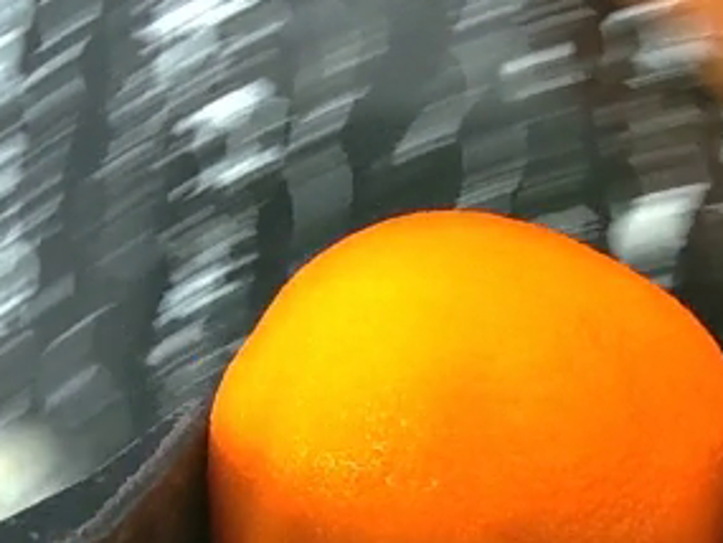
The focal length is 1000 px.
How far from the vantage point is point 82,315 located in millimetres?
450

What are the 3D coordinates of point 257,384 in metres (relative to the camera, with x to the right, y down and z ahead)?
(-0.012, 0.013, 0.119)

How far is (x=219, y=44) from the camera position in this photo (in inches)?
17.95

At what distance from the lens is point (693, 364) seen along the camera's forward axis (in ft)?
0.383

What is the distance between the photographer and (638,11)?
1.302 feet

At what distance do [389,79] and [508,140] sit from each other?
0.060 meters

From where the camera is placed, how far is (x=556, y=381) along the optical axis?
10.7 cm

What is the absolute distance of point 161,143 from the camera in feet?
1.494

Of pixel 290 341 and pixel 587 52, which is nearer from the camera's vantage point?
pixel 290 341

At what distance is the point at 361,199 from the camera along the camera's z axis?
16.51 inches

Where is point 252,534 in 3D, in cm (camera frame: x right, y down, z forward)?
(-1.2, 3.0, 11.7)

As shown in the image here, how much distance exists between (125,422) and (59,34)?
18.5 centimetres

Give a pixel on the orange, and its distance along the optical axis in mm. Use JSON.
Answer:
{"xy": [478, 465], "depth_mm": 104}

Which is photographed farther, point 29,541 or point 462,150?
point 462,150

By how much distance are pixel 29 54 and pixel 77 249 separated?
0.330 ft

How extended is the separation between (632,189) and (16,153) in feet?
0.918

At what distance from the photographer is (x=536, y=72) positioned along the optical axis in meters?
0.406

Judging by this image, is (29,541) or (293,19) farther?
(293,19)
